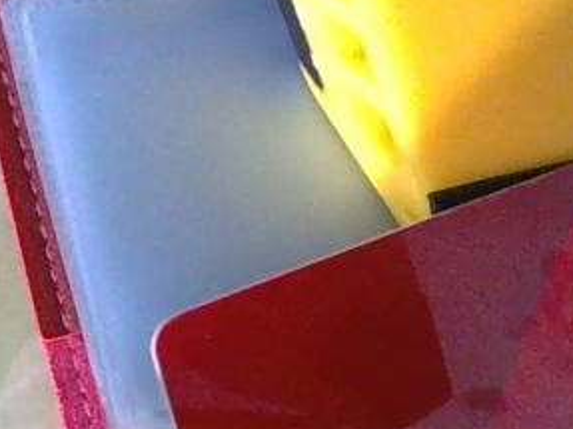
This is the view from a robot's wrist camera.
3D distance between the spot at pixel <462, 140> and the spot at pixel <70, 254>	53 mm
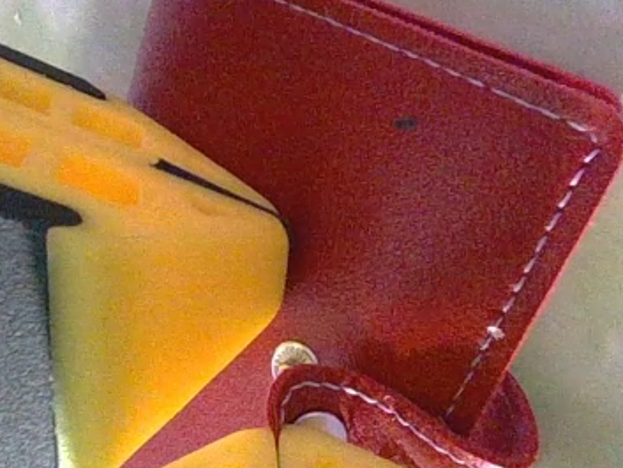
3D distance between the spot at pixel <517, 311> and the spot at pixel <82, 424>	52 mm
